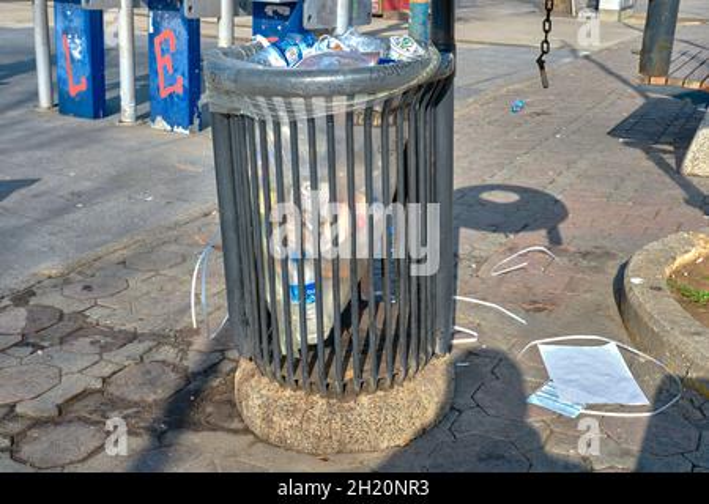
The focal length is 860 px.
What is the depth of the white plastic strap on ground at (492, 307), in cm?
414.5
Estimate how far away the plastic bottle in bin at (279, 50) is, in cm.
296.1
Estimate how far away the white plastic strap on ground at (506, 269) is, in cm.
471.7
